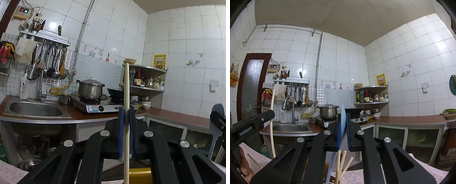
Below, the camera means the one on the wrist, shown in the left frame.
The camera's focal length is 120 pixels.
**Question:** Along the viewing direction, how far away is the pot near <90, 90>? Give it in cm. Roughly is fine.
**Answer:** 107cm.

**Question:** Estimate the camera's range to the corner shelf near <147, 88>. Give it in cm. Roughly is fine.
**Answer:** 167cm.

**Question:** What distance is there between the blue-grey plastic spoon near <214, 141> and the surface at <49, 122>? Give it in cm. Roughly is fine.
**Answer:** 78cm.

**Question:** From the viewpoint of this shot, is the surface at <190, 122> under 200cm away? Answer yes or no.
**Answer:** Yes.

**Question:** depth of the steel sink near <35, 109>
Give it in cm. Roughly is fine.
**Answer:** 76cm.

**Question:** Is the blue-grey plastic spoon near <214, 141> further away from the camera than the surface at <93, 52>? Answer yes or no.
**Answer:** No.

